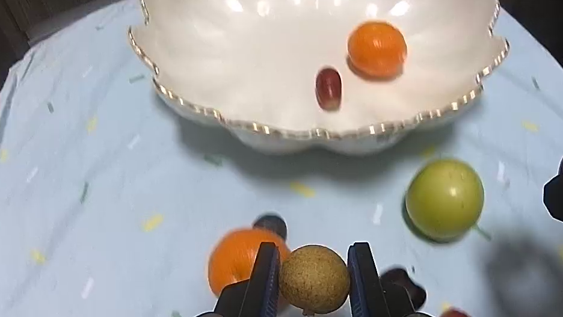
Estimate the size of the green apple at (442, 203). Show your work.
True size ≈ 5.0 cm
Edge pixels: (426, 239), (462, 161)
Apparent size = √((462 - 426)² + (239 - 161)²) = 86 px
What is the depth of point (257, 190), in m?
0.237
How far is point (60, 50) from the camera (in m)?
0.317
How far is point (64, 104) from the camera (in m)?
0.275
